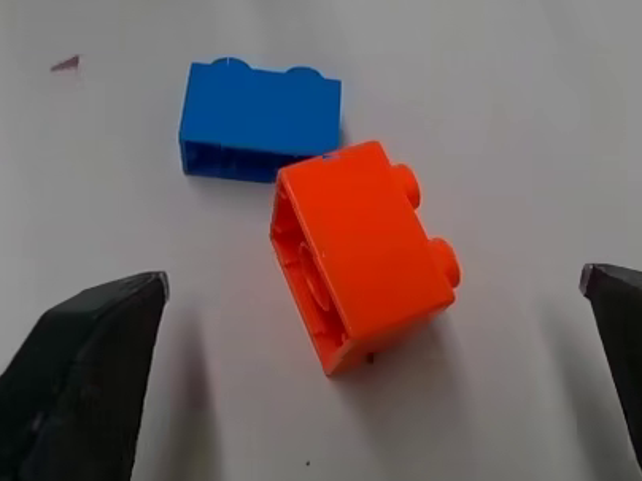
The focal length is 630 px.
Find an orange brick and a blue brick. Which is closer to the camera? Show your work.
Orange brick: at (361, 251), depth ≈ 10.2 cm
Blue brick: at (259, 119), depth ≈ 12.7 cm
Comparison: 10.2 < 12.7
Answer: orange brick
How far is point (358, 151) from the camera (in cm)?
10.9
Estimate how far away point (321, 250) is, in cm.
10.1
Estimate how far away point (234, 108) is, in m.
0.128
